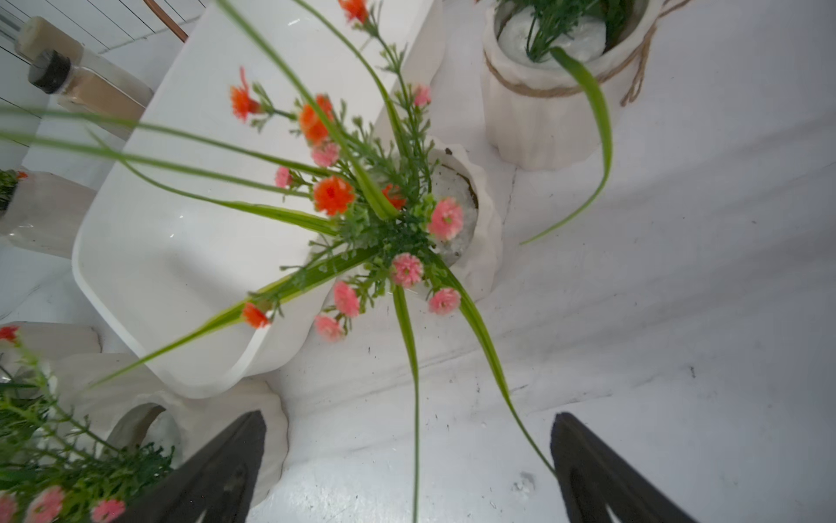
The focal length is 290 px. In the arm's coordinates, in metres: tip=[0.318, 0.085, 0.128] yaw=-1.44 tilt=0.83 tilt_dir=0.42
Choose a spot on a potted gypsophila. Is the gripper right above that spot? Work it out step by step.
Potted gypsophila: pixel (384, 224)
Spot straight below the gripper: (456, 397)
Error right in the picture ≈ -0.003 m
Error up in the picture ≈ 0.060 m
Picture right, in the arm's axes = (cos(yaw), sin(yaw)) = (cos(-1.44), sin(-1.44)) = (0.130, -0.991)
Picture up, in the arm's axes = (-sin(yaw), cos(yaw)) = (0.991, 0.130)
Move = error right × picture right + error up × picture up = -0.003 × (0.130, -0.991) + 0.060 × (0.991, 0.130) = (0.059, 0.011) m
Goal = tip + move = (0.318, 0.085) + (0.059, 0.011) = (0.377, 0.096) m
Length of the move = √(0.059² + 0.011²) = 0.060 m
Lined up (within 0.02 m)? 0.060 ≥ 0.02, so no
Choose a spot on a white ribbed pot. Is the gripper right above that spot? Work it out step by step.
White ribbed pot: pixel (541, 129)
Spot straight below the gripper: (456, 397)
Error right in the picture ≈ 0.064 m
Error up in the picture ≈ 0.144 m
Picture right, in the arm's axes = (cos(yaw), sin(yaw)) = (cos(-1.44), sin(-1.44)) = (0.130, -0.991)
Picture up, in the arm's axes = (-sin(yaw), cos(yaw)) = (0.991, 0.130)
Move = error right × picture right + error up × picture up = 0.064 × (0.130, -0.991) + 0.144 × (0.991, 0.130) = (0.151, -0.045) m
Goal = tip + move = (0.318, 0.085) + (0.151, -0.045) = (0.469, 0.040) m
Length of the move = √(0.151² + (-0.045)²) = 0.158 m
Lined up (within 0.02 m)? 0.158 ≥ 0.02, so no
